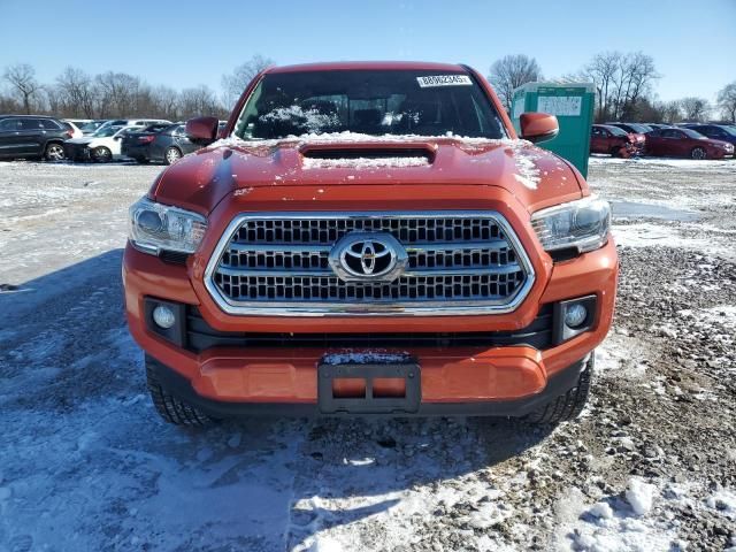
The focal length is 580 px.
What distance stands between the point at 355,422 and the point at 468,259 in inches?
49.9

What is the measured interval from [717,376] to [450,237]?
2.37 m

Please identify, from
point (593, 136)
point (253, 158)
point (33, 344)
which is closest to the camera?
point (253, 158)

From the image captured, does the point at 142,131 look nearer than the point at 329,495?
No

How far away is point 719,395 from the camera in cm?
324

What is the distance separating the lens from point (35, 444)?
2.77 metres

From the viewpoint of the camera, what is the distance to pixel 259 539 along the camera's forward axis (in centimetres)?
214

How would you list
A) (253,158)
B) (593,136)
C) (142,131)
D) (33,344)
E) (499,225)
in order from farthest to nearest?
(593,136) > (142,131) > (33,344) > (253,158) > (499,225)

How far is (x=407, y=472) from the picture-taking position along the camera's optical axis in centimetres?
257

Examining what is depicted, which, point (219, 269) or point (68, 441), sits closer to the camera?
point (219, 269)

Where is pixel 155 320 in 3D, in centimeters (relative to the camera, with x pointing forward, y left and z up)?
(236, 86, -18)

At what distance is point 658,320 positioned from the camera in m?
4.45

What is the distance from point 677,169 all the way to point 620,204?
437 inches

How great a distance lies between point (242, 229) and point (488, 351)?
39.8 inches

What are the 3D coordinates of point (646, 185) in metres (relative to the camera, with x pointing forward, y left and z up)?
(14.45, -6.95, 2.25)

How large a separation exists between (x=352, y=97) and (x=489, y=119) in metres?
0.90

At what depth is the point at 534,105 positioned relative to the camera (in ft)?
31.2

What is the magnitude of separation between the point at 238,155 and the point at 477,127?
157 cm

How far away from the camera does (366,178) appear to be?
2178mm

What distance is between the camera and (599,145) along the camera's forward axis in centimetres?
2691

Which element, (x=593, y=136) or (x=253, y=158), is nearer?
(x=253, y=158)

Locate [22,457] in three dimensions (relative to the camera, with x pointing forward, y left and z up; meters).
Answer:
(2.66, 1.59, -0.83)

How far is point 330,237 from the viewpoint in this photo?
6.90 ft
